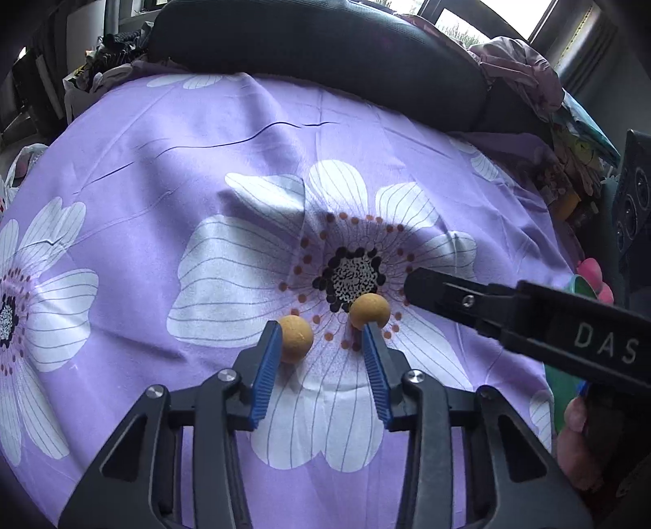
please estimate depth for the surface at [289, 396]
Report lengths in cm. 12.8 cm
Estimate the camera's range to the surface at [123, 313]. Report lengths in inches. 4.1 in
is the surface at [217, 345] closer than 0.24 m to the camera yes
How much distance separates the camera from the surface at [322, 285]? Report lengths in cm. 16.8 cm
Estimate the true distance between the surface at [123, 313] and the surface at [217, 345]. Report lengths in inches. 2.4 in
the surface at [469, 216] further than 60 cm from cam no
